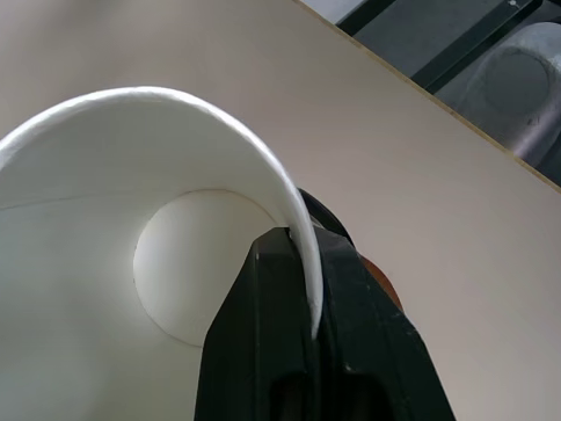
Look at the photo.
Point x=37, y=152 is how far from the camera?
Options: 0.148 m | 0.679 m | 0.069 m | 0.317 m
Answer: 0.069 m
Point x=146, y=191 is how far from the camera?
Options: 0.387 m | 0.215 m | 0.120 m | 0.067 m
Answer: 0.120 m
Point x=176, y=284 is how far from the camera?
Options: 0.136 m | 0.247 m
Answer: 0.136 m
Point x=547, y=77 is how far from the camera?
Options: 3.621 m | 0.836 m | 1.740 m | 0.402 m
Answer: 0.402 m
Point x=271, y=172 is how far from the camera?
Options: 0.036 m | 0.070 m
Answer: 0.070 m
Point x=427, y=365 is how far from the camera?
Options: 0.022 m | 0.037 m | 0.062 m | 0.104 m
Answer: 0.062 m
